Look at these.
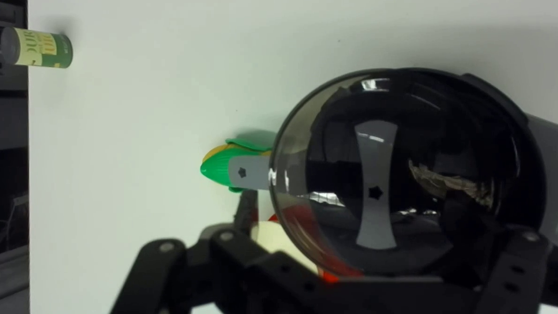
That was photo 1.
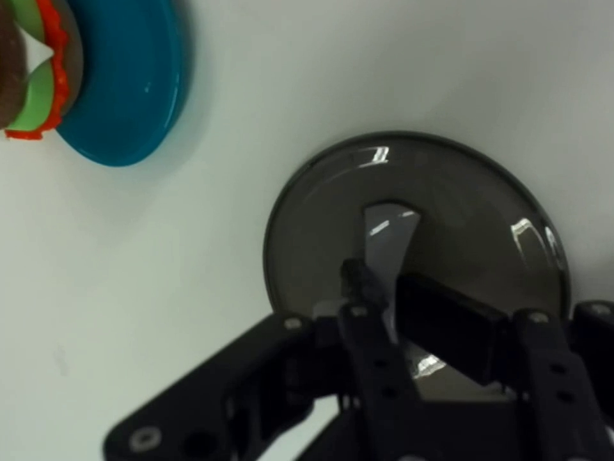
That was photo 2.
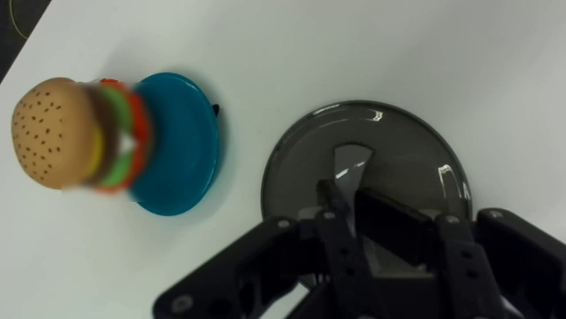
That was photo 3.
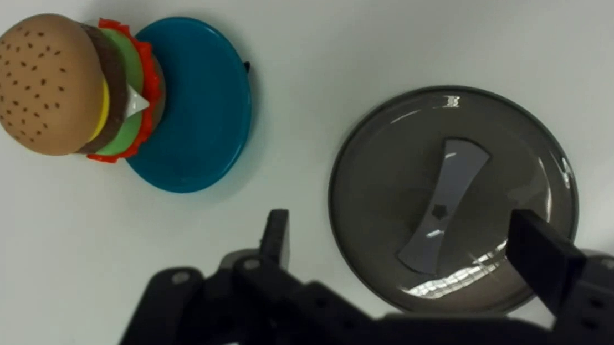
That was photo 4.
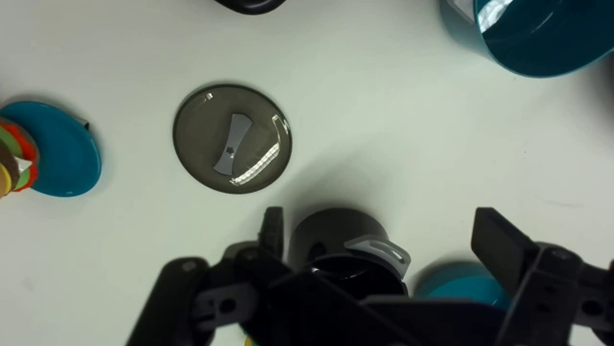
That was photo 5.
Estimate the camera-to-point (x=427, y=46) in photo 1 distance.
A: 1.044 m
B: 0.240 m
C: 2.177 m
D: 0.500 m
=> B
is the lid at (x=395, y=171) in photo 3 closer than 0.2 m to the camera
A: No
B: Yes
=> B
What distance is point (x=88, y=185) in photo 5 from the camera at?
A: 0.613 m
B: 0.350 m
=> B
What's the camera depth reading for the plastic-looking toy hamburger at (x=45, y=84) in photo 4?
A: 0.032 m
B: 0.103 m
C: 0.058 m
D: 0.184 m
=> D
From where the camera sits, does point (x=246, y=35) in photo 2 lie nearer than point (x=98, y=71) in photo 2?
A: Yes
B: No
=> A
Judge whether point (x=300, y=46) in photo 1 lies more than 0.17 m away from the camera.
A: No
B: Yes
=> B
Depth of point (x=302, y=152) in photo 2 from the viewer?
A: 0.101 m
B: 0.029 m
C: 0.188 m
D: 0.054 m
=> C
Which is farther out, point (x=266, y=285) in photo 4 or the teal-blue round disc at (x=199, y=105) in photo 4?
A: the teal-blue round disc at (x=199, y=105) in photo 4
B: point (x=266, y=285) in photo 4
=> A
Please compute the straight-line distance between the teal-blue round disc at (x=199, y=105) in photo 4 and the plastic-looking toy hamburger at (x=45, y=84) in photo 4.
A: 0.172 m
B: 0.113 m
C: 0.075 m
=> C
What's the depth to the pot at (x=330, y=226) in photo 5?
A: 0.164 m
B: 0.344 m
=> B
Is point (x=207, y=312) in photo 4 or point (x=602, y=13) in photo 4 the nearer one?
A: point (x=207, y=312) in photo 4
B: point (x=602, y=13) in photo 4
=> A
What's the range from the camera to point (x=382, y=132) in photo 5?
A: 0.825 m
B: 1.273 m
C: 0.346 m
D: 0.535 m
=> C
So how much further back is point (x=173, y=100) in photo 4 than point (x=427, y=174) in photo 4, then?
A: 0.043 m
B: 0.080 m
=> A
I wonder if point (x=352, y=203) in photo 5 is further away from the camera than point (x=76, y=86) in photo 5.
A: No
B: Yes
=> B
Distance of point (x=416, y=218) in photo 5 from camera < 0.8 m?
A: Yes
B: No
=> A
